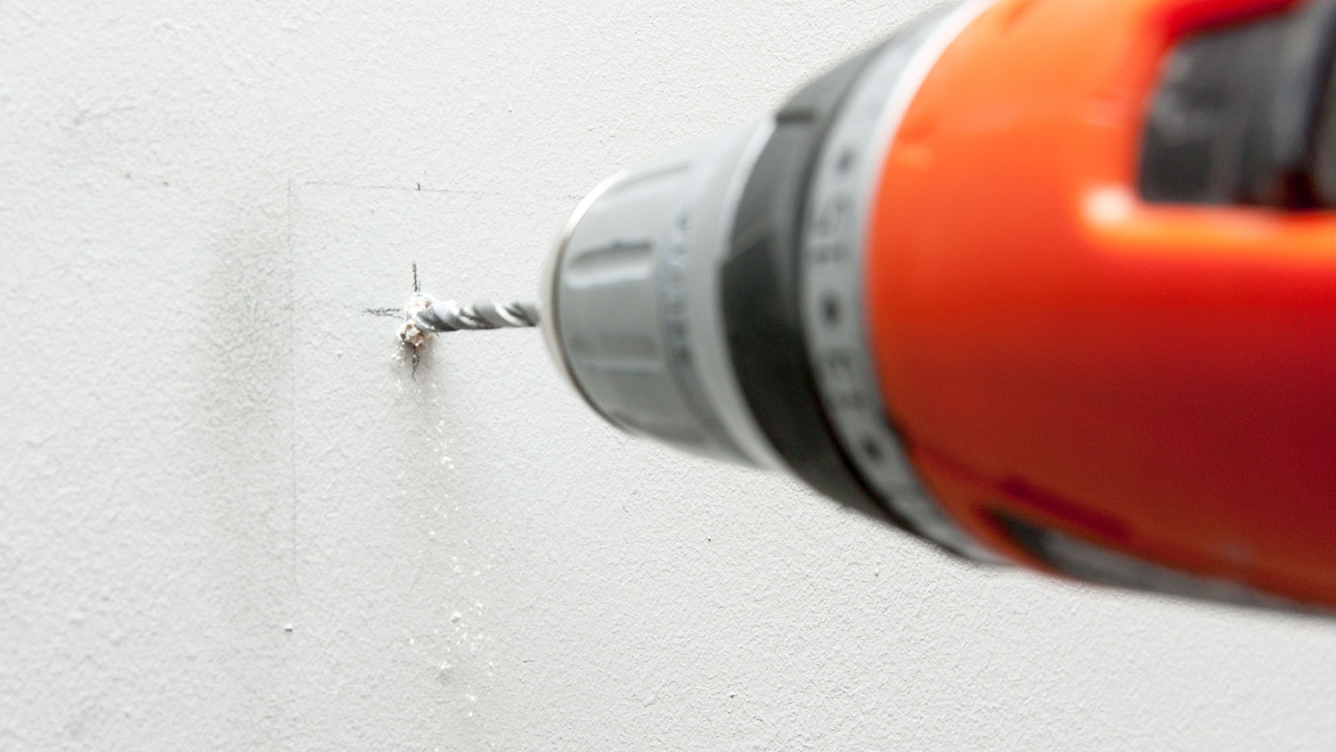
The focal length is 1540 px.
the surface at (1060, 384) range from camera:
18.0 cm
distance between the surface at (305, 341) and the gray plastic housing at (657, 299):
12.9 cm
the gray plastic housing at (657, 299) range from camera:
21.7 cm
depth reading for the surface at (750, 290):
20.2 cm
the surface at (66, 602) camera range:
29.5 cm
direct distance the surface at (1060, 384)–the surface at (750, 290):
4.3 cm
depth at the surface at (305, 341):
32.2 cm
